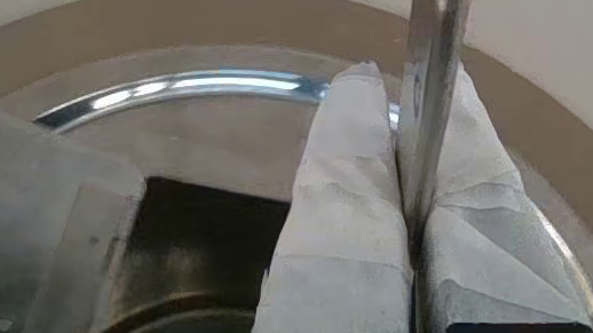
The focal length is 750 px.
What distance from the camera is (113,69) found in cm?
26.0

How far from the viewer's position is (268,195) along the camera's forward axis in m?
0.245

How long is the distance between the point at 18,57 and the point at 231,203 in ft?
0.305

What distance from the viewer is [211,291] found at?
8.87 inches

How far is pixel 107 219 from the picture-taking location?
224 millimetres

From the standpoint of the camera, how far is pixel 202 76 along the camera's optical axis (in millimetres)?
262

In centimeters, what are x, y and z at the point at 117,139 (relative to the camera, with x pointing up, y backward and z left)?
(0.9, -24.8, 5.9)

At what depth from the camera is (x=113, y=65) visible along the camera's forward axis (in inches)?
10.26

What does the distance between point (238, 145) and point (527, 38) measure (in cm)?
12.8

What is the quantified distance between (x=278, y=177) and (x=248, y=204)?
0.054ft

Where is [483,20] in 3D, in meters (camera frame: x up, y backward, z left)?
(0.060, -0.297, -0.076)

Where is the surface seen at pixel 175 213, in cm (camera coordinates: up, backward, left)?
(-1.4, -23.5, 3.7)

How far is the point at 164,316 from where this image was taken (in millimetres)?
221

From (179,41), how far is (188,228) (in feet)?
0.245

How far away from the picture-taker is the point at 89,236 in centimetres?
21.9

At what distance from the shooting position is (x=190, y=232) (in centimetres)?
23.3

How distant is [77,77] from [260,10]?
2.85 inches

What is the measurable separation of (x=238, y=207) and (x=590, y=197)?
12.4 cm
